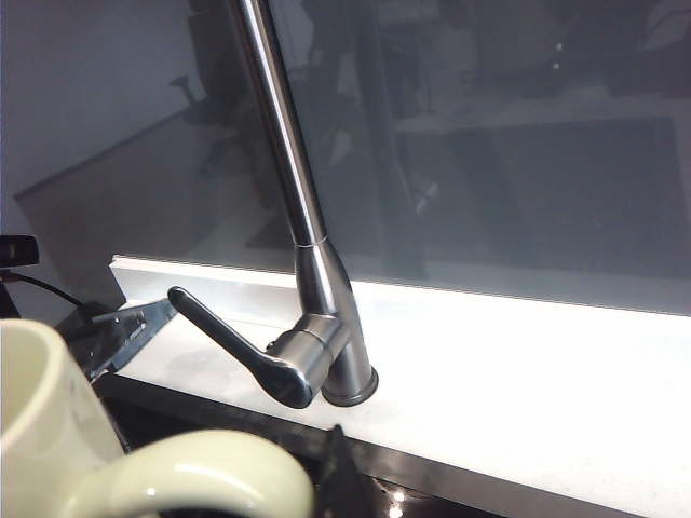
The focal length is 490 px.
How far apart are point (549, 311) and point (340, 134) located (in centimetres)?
20.2

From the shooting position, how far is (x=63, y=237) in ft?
1.984

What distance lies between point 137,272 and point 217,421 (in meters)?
0.238

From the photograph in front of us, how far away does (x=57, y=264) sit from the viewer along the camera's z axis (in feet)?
2.104

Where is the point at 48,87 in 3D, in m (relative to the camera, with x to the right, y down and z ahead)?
(-0.293, -0.164, 0.476)

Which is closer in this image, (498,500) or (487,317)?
(498,500)

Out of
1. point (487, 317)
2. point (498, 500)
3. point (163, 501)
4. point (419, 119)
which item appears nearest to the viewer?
point (163, 501)

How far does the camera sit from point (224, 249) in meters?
0.495

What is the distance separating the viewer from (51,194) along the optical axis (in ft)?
1.862

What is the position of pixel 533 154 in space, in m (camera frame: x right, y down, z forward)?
(0.119, -0.067, 0.321)

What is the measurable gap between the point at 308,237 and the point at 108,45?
25.7cm

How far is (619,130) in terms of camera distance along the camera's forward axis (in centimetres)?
29.4

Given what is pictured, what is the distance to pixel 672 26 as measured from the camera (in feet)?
0.847

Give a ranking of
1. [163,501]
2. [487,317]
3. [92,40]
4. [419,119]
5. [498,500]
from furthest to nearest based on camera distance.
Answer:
[92,40] → [487,317] → [419,119] → [498,500] → [163,501]

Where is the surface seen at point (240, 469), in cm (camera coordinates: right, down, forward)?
(-1.8, 3.4, 7.8)

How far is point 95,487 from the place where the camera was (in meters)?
0.080

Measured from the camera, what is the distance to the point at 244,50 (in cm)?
27.5

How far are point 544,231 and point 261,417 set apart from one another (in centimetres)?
25.9

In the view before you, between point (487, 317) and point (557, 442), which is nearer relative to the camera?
point (557, 442)

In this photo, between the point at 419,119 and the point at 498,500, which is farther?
the point at 419,119

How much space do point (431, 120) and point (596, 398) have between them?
0.227m

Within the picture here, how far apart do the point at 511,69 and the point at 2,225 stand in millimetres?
659

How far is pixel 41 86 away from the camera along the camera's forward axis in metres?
0.479
